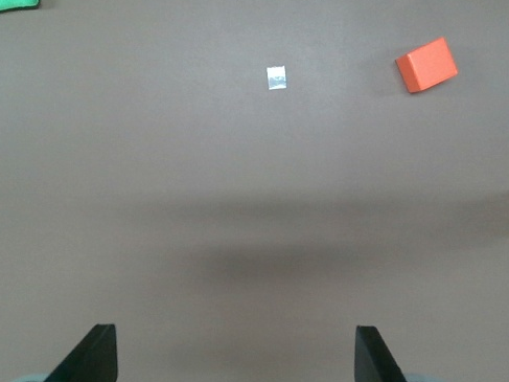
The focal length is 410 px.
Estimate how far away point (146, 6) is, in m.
0.538
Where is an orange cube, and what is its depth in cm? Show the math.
Pixel: (427, 66)
Opposite edges: (419, 48), (435, 84)
Apparent size = √((435 − 419)² + (84 − 48)²) = 39 px
Real size ≈ 5.0 cm
Distance = focal length × real size ÷ apparent size = 410 × 5.0 ÷ 39 = 52.6 cm
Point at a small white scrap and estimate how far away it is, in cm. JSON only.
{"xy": [276, 74], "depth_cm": 54.7}
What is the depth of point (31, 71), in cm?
55.8
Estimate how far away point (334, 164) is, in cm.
56.5
